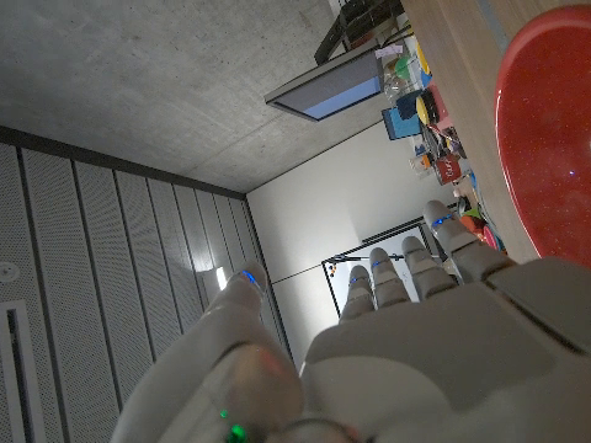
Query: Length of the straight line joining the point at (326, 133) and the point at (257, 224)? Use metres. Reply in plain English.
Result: The real-world distance between the point at (326, 133) and the point at (257, 224) is approximately 1.064 metres.
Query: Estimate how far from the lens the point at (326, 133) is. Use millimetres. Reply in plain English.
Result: The point at (326, 133) lies at roughly 2235 millimetres from the camera.
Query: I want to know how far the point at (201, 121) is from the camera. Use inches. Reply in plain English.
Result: The point at (201, 121) lies at roughly 65.3 inches from the camera.
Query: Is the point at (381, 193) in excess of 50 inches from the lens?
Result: yes
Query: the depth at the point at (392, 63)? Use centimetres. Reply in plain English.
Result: From where the picture was taken, the point at (392, 63) is about 113.7 centimetres away.
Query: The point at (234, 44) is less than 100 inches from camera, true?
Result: yes
